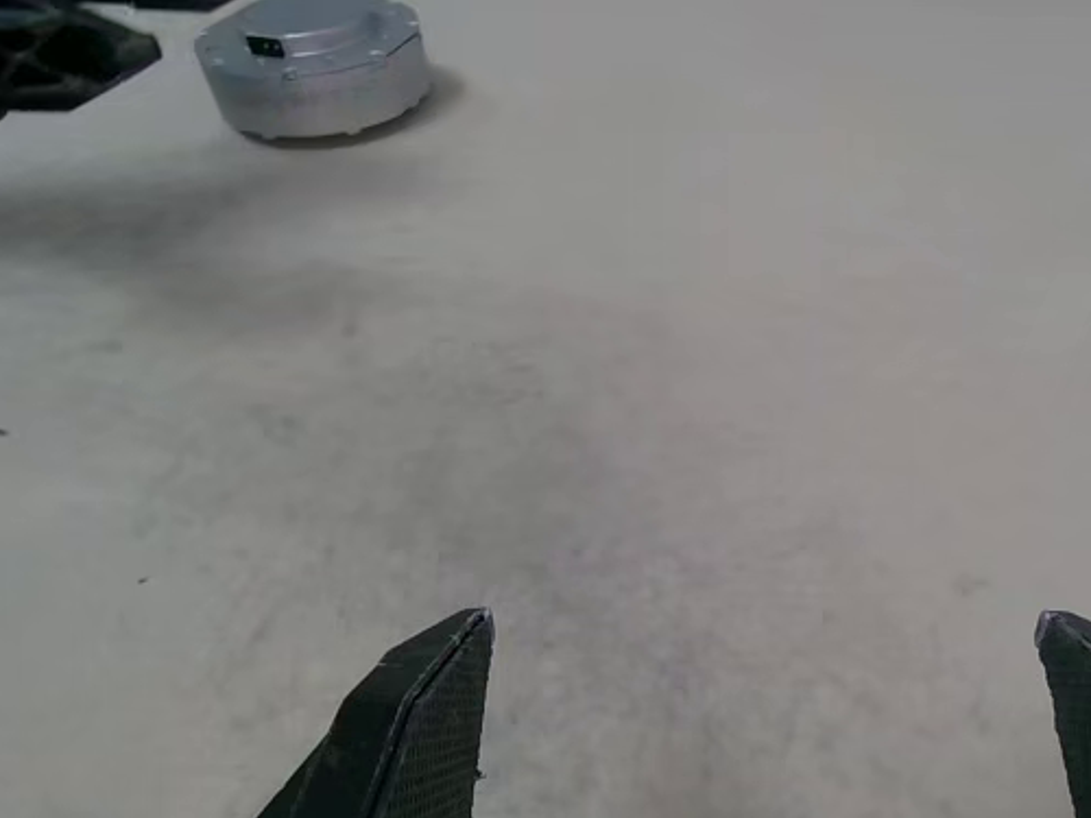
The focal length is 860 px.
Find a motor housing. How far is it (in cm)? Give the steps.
Location: (315, 66)
Opposite edges: (204, 76), (423, 51)
Size in pixels = √((423 − 204)² + (76 − 51)²) = 220 px
True size ≈ 8.6 cm
Depth = focal length × true size / size in pixels = 860 × 8.6 / 220 = 33.6 cm
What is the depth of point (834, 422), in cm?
22.8
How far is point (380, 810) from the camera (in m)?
0.069
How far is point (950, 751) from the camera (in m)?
0.160
